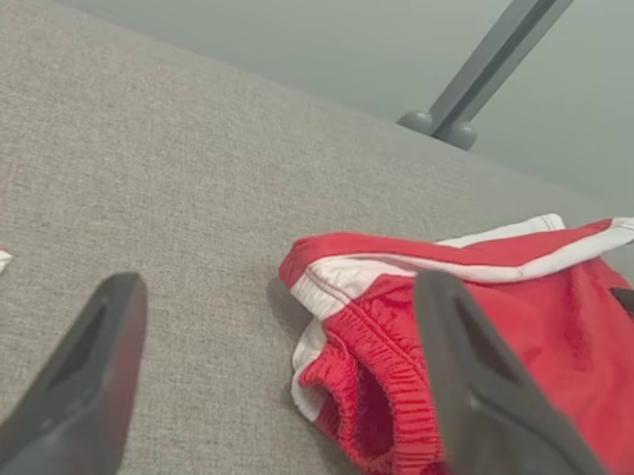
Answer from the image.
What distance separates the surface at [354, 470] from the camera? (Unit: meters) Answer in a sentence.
The camera sees the surface at [354, 470] at a depth of 0.27 meters.
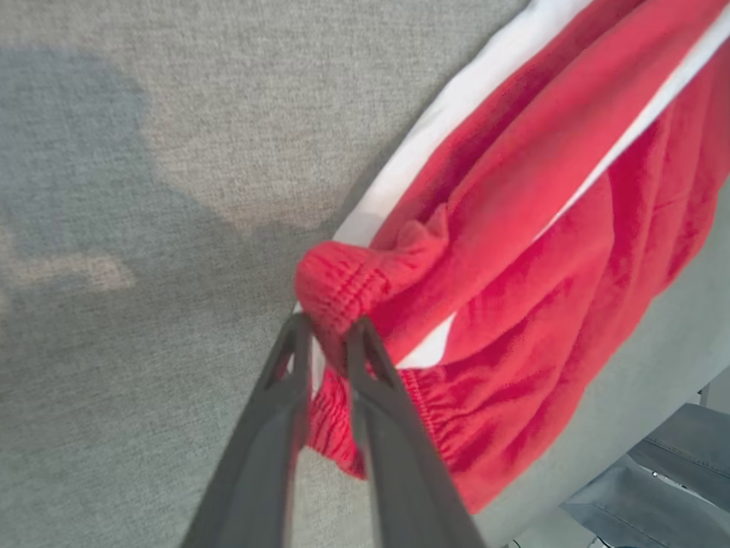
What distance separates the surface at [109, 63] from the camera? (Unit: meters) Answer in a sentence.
The camera sees the surface at [109, 63] at a depth of 0.11 meters.
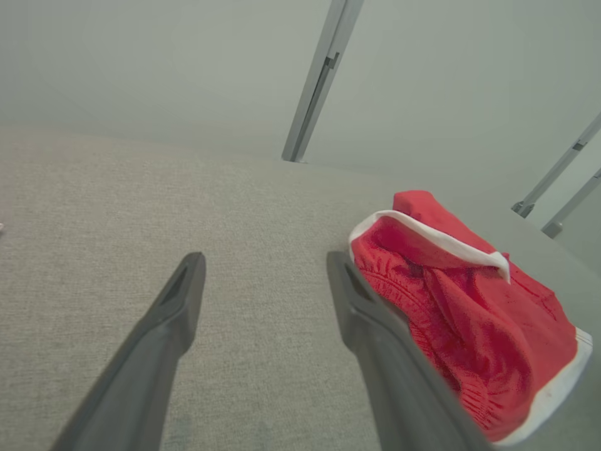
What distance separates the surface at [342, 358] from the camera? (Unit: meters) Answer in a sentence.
The camera sees the surface at [342, 358] at a depth of 0.23 meters.
